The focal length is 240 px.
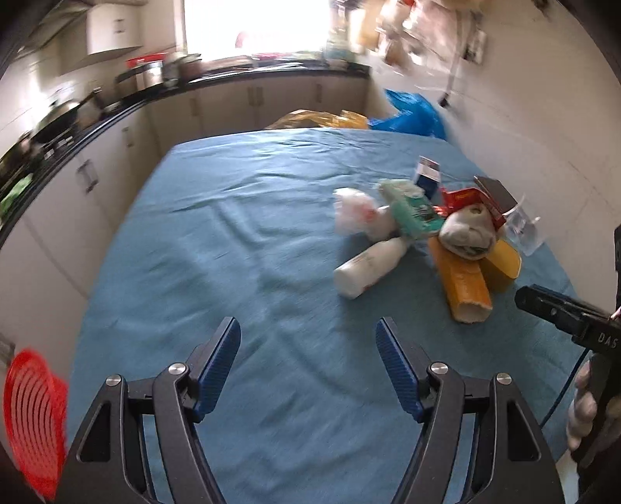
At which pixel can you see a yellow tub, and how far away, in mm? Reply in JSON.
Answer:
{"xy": [503, 262], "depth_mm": 203}

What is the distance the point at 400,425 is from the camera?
0.133 metres

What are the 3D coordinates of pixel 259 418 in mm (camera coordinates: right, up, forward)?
(-35, -112, 137)

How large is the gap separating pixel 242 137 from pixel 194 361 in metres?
0.489

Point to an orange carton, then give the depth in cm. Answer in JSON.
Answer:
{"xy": [464, 287], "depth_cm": 18.5}

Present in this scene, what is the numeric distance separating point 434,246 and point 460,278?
0.050 meters

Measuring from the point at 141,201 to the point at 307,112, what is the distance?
0.803 m

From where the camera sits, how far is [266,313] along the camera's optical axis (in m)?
0.194

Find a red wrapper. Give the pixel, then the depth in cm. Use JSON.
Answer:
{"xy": [466, 198], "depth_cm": 18.0}

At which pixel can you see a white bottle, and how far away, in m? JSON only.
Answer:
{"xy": [367, 268], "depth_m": 0.196}

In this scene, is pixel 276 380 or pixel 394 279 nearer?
pixel 276 380

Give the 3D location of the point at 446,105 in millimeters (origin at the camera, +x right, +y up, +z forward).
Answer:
(476, 529, 599)

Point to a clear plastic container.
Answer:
[524, 229]

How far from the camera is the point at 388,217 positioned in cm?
23.1

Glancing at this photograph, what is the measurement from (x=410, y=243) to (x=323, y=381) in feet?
0.510

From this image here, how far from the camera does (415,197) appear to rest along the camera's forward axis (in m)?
0.220

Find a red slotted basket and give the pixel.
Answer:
(33, 411)

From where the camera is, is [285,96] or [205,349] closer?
[205,349]

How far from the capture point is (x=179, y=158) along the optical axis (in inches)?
15.60

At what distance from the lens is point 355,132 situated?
48.5 cm

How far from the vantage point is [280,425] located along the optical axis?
0.135 metres

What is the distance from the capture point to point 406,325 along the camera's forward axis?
18.9 cm

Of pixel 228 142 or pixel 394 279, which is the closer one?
pixel 394 279
